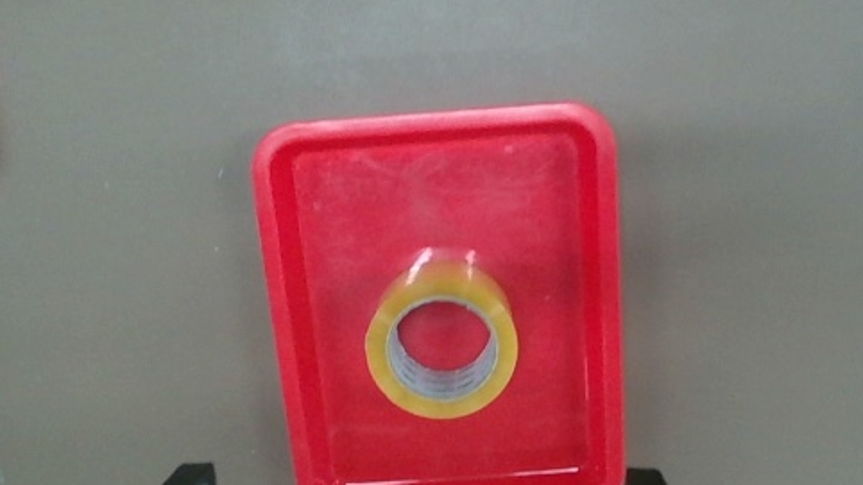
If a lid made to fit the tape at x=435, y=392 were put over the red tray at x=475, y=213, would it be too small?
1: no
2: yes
2: yes
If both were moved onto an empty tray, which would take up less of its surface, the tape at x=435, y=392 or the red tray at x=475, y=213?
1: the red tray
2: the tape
2: the tape
